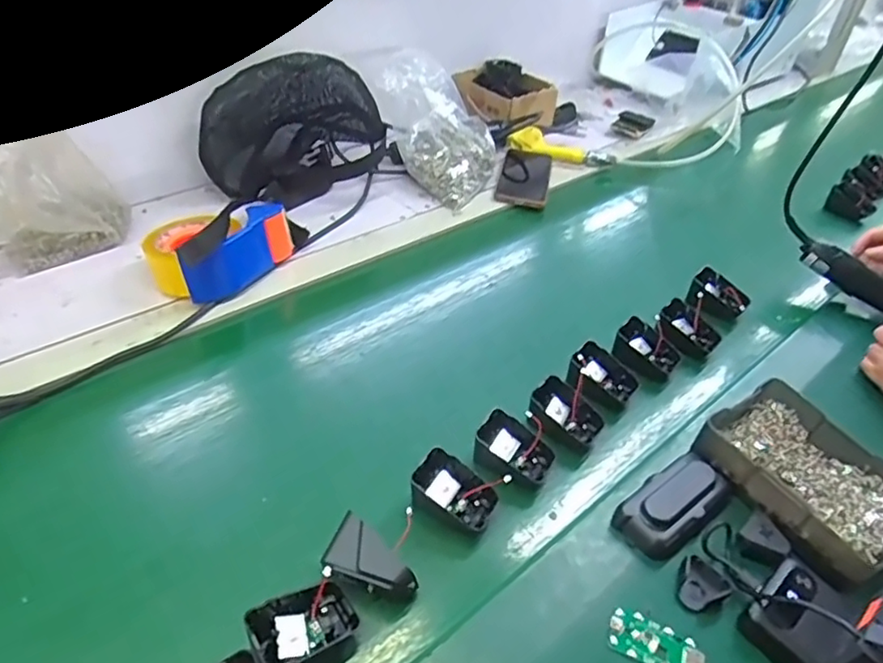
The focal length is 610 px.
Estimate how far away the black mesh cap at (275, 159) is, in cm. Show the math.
Edge pixels: (199, 128), (388, 128)
True size ≈ 25.9 cm
Size in the image = 388 − 199 = 189 px
Distance from the camera = focal length × true size ÷ size in the image = 610 × 25.9 ÷ 189 = 83.6 cm
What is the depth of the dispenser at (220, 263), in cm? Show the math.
Edge pixels: (149, 270), (292, 236)
True size ≈ 16.6 cm
Size in the image = √((292 − 149)² + (270 − 236)²) = 147 px
Distance from the camera = focal length × true size ÷ size in the image = 610 × 16.6 ÷ 147 = 68.9 cm
